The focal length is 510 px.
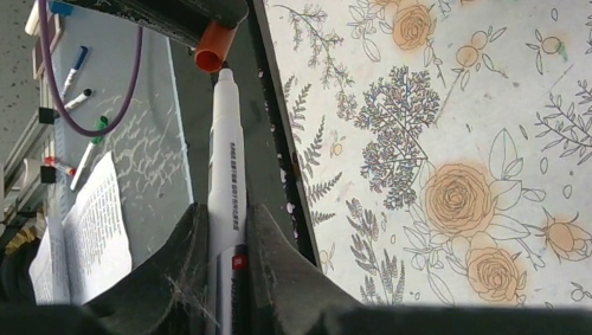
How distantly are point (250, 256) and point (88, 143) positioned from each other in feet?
2.09

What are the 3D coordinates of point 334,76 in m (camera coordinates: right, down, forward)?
(0.025, -0.063, 0.357)

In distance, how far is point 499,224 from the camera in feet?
0.89

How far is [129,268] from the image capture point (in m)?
0.56

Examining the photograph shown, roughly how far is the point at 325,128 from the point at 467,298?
0.467 ft

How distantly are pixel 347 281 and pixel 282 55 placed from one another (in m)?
0.18

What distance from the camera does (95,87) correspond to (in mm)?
679

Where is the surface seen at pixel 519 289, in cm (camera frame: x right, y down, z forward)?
(10.5, 5.8, 26.1)

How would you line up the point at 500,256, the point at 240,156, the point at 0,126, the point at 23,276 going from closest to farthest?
the point at 240,156, the point at 500,256, the point at 23,276, the point at 0,126

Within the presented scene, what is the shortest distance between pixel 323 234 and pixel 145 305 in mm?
285

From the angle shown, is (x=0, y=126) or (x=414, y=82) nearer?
(x=414, y=82)

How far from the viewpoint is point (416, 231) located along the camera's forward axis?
0.30 metres

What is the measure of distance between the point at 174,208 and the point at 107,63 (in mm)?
272

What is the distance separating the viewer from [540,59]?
26.0cm

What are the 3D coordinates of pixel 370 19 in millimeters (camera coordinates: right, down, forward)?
(47, -96, 337)

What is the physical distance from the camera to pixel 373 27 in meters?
0.34

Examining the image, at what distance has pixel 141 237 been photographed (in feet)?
1.78

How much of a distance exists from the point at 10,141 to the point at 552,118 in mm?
2240

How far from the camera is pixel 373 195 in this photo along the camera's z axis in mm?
326

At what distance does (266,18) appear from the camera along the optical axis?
0.42 metres

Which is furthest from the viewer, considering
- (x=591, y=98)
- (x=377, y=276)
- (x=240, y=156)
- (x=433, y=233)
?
(x=377, y=276)

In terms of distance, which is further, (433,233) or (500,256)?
(433,233)

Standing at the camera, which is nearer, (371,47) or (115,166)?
(371,47)
